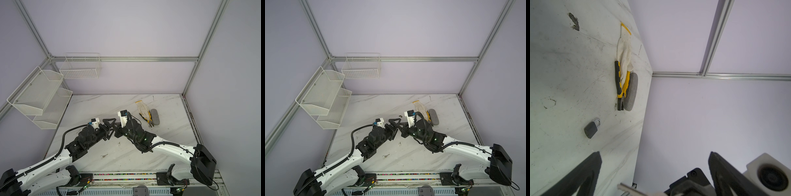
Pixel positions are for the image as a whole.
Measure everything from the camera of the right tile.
Query: Lateral offset, tool tip to the padlock seen at (x=592, y=129) in m? Tell me briefly.
Result: 0.17 meters to the left, approximately.
Query: Project the fingertip-to-padlock seen at (x=592, y=129) vector onto the approach axis: how long is it in m? Tell me briefly.
Result: 0.17 meters ahead.
